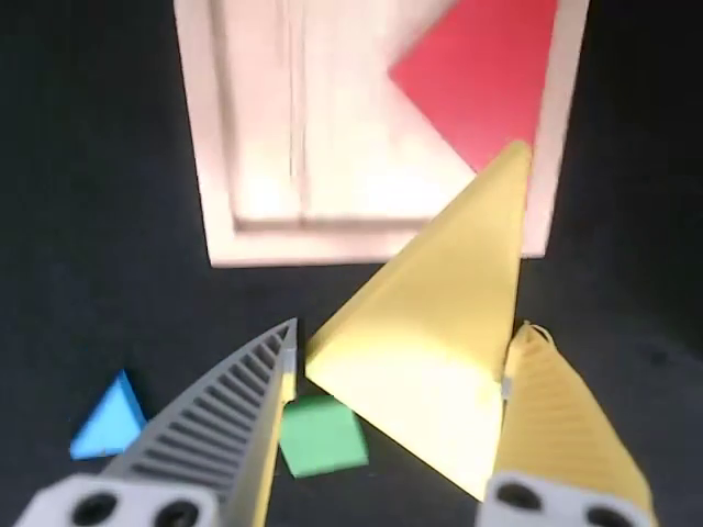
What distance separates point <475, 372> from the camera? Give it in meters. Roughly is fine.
0.11 m.
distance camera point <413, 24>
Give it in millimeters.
153 mm.
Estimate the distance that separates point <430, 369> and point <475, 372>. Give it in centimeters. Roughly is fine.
1 cm.
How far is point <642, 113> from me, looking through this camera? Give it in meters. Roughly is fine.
0.17 m.
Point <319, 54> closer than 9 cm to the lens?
No.
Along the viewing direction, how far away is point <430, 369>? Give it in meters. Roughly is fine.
0.11 m.
